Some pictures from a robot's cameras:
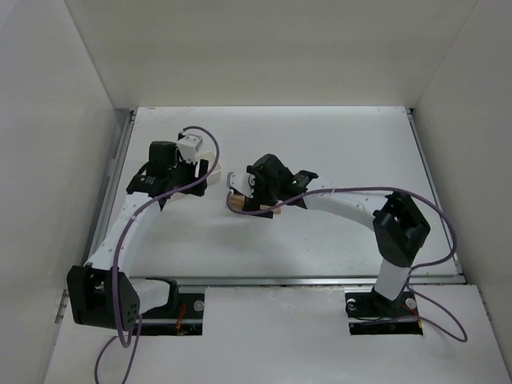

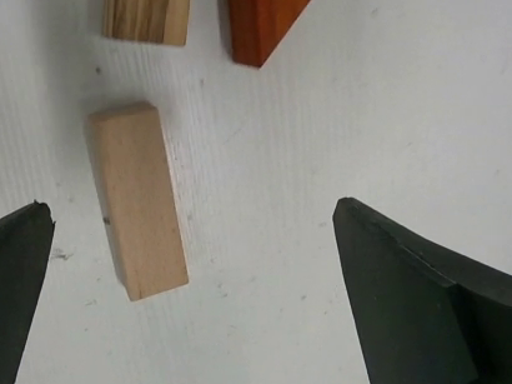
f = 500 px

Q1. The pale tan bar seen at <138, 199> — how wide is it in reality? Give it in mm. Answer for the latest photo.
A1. The pale tan bar seen at <138, 199> is roughly 33 mm across.

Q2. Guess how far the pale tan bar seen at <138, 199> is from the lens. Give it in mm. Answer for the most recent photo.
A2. The picture puts the pale tan bar seen at <138, 199> at a depth of 221 mm.

